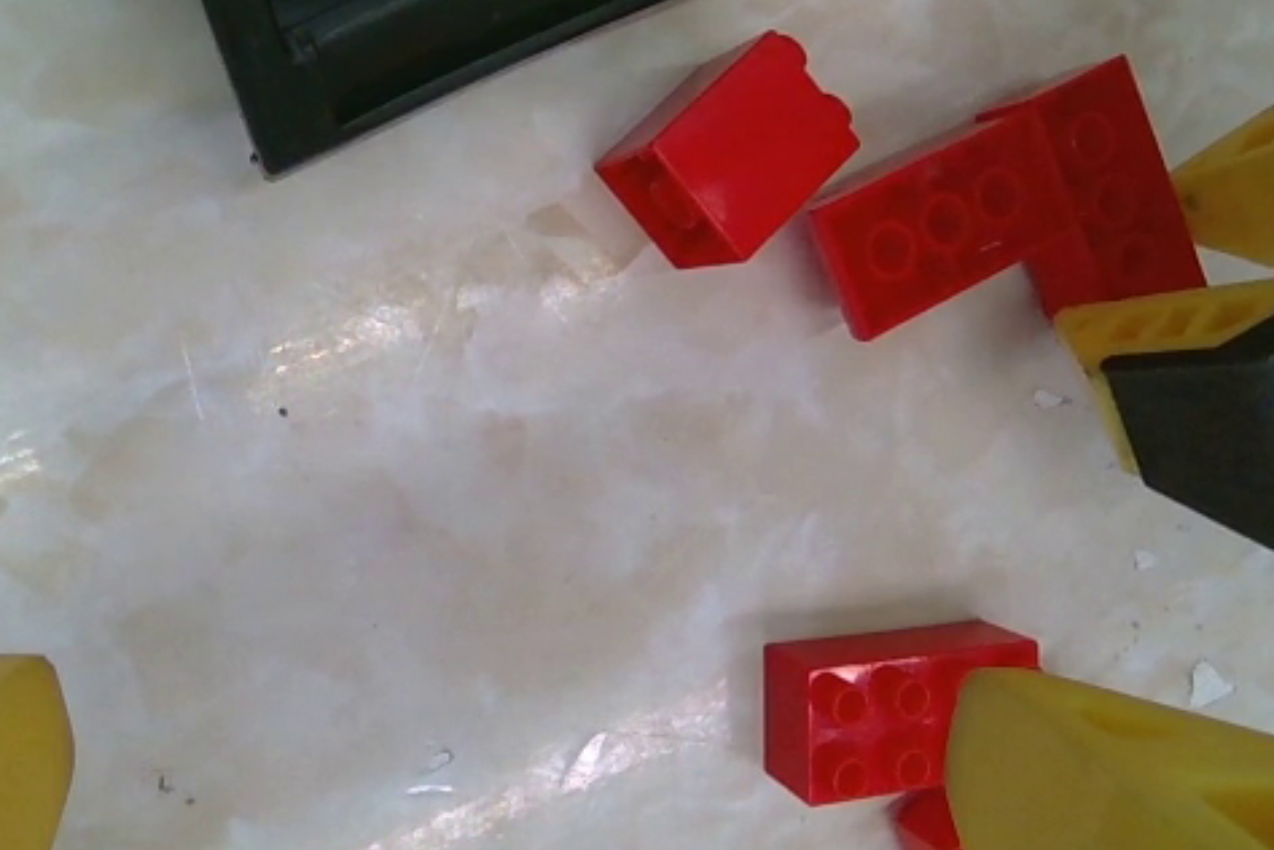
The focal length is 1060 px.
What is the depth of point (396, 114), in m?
0.196
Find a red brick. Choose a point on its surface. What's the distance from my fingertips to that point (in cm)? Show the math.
Where the fingertips would meet: at (509, 717), depth ≈ 9.4 cm
Red brick: at (885, 706), depth ≈ 23.8 cm
Ahead = object depth - fingertip depth = 23.8 - 9.4 = 14.4 cm
Right of the fingertips ≈ 8.6 cm
Down from the fingertips ≈ 5.0 cm
Total distance = sqrt(ahead^2 + right^2 + down^2) = sqrt(14.4^2 + 8.6^2 + 5.0^2) = 17.5 cm
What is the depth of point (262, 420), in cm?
22.1
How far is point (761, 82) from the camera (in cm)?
21.7
